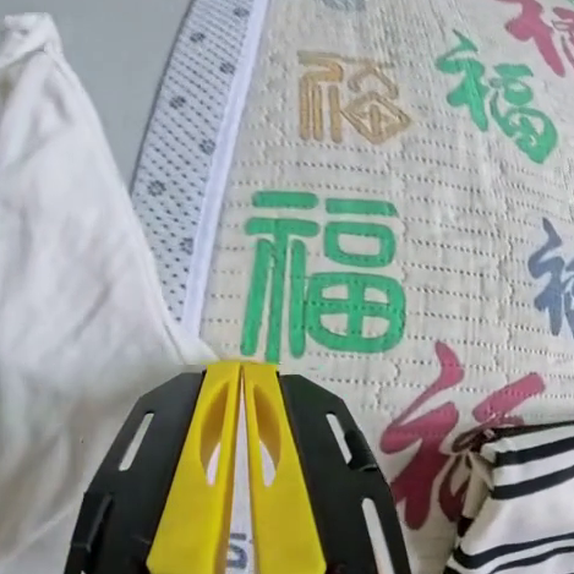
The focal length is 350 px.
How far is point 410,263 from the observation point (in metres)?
0.24

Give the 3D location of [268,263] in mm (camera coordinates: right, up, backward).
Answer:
(-12, 16, -237)

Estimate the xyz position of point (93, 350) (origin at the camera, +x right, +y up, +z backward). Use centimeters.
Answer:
(-13.3, -3.9, -21.3)

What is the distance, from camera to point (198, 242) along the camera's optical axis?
234 mm

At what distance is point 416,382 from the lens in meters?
0.22

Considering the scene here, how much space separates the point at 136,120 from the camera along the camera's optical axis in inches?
10.07

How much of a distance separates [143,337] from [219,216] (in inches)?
3.88

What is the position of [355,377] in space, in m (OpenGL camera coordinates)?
(0.046, -0.058, -0.222)

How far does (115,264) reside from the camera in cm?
22.8

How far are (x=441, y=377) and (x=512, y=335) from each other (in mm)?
66

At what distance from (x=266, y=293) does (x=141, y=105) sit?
18.9 cm

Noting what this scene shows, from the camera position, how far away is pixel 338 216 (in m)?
0.24

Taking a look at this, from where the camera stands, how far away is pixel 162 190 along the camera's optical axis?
24.2 centimetres

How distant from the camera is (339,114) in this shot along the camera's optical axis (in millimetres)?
263

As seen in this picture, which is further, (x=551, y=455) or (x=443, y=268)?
(x=443, y=268)

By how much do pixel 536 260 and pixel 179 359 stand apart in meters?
0.28

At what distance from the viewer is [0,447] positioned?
0.19 meters

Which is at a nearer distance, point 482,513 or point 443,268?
point 482,513

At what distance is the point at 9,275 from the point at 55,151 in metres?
0.11

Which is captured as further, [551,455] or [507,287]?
[507,287]

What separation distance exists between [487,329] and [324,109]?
202 millimetres
